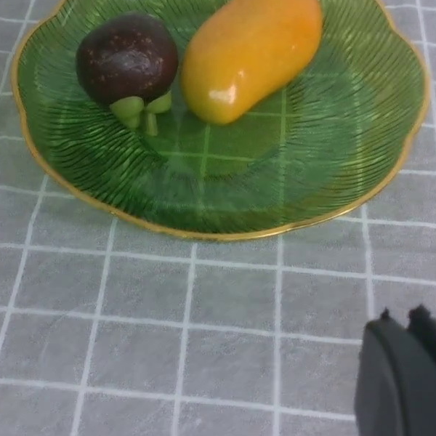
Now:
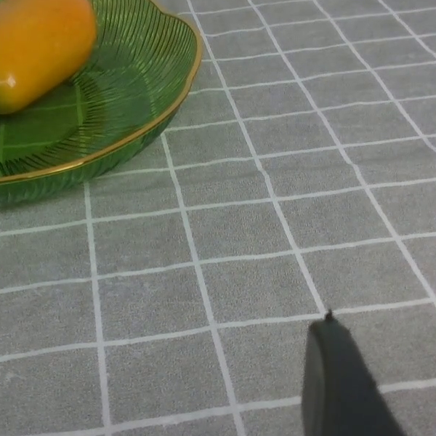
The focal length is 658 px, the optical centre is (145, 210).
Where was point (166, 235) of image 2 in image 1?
[348, 302]
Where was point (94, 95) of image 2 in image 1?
[299, 107]
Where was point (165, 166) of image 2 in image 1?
[358, 216]
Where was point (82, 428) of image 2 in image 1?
out of view
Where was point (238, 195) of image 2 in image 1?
[426, 272]
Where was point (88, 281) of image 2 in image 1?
[271, 336]
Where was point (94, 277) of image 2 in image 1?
[277, 334]
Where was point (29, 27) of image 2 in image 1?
[256, 45]
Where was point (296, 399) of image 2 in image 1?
out of view
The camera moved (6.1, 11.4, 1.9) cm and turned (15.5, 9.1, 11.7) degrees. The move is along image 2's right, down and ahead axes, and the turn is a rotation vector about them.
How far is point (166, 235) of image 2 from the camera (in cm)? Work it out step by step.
In image 1: (348, 302)
Lens distortion: small
With the camera's turn undone = (348, 302) rotated by (-15.5, -9.1, -11.7) degrees = (281, 452)
Parallax in y = 452 - 235 = 217 px
Pixels from centre = 452 - 210 = 242 px
Depth = (focal length · move down - pixels from centre · move ahead) / parallax = (658 · 11.4 - 242 · 1.9) / 217 = (7501.2 - 459.8) / 217 = 7041.4 / 217 = 32.4 cm
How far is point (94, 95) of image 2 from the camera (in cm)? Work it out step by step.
In image 1: (299, 107)
Lens distortion: small
With the camera's turn undone = (299, 107) rotated by (-15.5, -9.1, -11.7) degrees = (186, 268)
Parallax in y = 268 - 95 = 173 px
Pixels from centre = 268 - 210 = 58 px
Depth = (focal length · move down - pixels from centre · move ahead) / parallax = (658 · 11.4 - 58 · 1.9) / 173 = (7501.2 - 110.2) / 173 = 7391 / 173 = 42.7 cm
